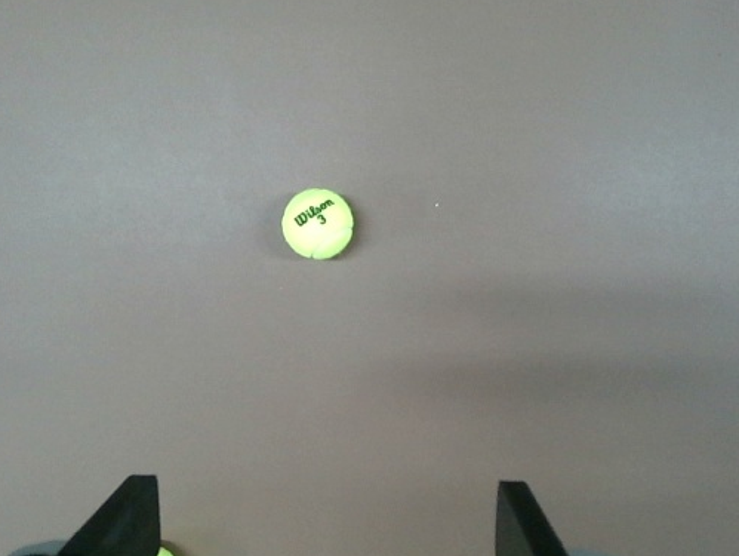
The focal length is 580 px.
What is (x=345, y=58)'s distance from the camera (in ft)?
1.928

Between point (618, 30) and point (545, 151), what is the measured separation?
140mm

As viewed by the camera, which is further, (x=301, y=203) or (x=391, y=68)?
(x=391, y=68)

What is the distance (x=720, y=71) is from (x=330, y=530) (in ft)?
2.090

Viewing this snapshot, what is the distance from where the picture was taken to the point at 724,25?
1.932 ft

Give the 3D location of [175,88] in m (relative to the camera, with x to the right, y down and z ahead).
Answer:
(-0.198, -0.193, 0.588)

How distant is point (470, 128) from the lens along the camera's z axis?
0.595 meters

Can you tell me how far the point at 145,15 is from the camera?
581mm

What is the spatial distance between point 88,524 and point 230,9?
0.568 meters

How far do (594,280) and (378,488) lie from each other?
0.325 meters

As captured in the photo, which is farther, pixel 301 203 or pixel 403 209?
pixel 403 209

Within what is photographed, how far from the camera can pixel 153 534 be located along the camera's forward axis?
14.6 centimetres

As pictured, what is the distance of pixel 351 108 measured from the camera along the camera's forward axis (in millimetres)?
592

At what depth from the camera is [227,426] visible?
0.619 metres

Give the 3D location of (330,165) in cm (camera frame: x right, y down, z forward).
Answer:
(-4.0, -11.6, 59.7)

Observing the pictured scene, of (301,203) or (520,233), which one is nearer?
(301,203)

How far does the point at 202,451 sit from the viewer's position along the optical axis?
24.45 inches

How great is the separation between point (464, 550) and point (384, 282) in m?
0.316

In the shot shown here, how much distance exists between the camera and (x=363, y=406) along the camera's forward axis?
2.031 ft

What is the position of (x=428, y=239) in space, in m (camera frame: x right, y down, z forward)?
(0.062, -0.040, 0.604)

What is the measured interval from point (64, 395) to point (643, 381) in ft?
2.065
